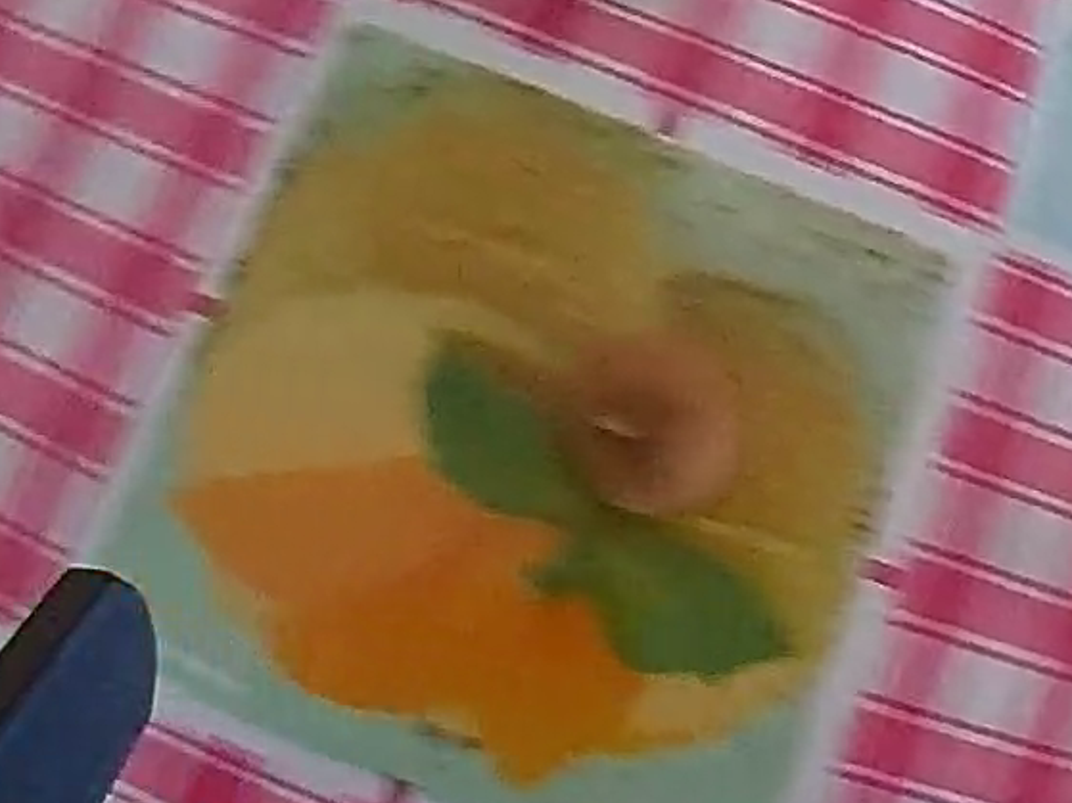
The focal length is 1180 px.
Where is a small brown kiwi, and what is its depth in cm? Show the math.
Position in the image: (649, 420)
Endpoints: (651, 334), (651, 516)
Size in the image = 516 - 334 = 182 px
Physical size ~ 2.6 cm
Distance from the camera = focal length * physical size / size in the image = 1180 * 2.6 / 182 = 16.9 cm
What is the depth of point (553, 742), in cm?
16.6
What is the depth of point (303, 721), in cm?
16.2
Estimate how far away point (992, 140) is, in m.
0.207
